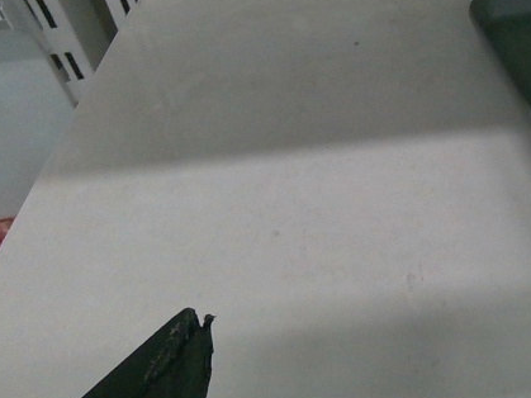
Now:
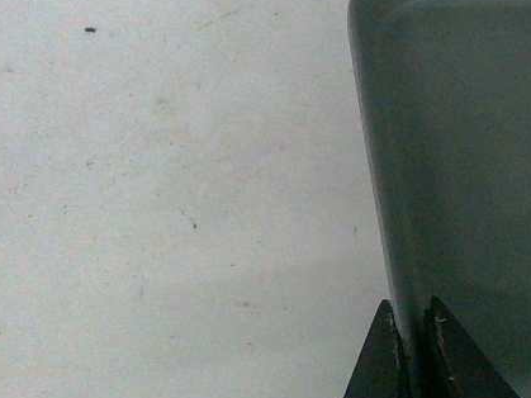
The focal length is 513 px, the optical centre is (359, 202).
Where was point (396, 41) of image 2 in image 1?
[490, 26]
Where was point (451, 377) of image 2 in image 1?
on the gripper
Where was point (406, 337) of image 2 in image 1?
on the gripper
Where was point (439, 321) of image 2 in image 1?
on the gripper
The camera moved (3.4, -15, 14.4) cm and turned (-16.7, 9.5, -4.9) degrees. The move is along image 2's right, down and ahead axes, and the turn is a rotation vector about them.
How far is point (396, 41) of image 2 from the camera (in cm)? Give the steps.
Match in image 1: (490, 26)
Lens distortion: small
Corrected for the turn = (490, 26) rotated by (16.7, -9.5, 4.9) degrees = (438, -145)
Parallax in y = -145 − 41 = -186 px
Pixels from centre = -145 − 202 = -347 px
Depth = (focal length × move down − pixels from centre × move ahead) ÷ parallax = (513 × (-15) − (-347) × 14.4) ÷ (-186) = (-7695 − (-4996.8)) ÷ (-186) = -2698.2 ÷ (-186) = 14.5 cm
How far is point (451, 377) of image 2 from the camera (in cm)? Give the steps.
Match in image 1: it moves with the camera, so can't triangulate
Estimated depth ≈ 7.7 cm
